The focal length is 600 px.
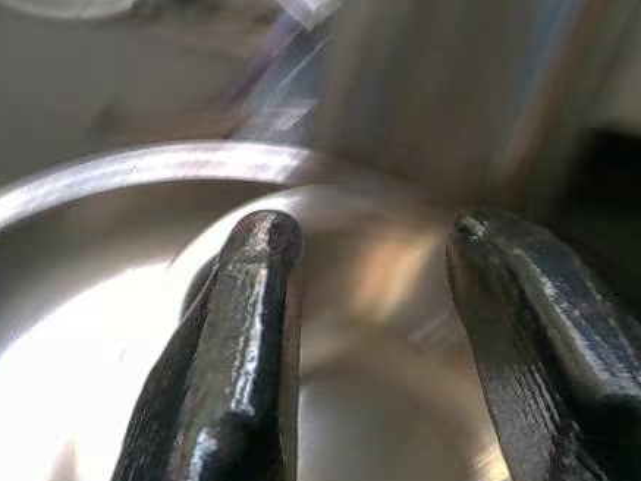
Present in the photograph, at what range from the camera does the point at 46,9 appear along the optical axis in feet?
1.380

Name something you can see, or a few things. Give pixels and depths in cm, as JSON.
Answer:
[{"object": "small bowl", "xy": [345, 387], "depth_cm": 17.2}]

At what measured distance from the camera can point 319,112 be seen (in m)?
0.249

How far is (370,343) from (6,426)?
0.100m

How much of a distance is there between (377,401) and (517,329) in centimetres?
10.6

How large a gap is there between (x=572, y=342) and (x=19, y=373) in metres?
0.155

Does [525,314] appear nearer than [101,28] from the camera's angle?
Yes

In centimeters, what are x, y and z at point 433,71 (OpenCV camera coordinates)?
(4.1, -6.1, 20.7)

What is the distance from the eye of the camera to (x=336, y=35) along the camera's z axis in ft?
0.746

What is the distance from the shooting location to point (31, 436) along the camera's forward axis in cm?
15.7

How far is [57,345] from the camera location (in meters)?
0.175

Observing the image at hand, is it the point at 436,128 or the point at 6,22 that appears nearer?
the point at 436,128

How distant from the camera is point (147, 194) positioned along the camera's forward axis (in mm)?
190

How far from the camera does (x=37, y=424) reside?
160 mm

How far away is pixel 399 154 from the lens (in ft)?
0.750

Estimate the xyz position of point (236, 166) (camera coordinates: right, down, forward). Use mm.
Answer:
(-27, -25, 191)

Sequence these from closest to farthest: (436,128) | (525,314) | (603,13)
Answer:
(525,314) → (603,13) → (436,128)

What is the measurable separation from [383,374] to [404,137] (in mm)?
95
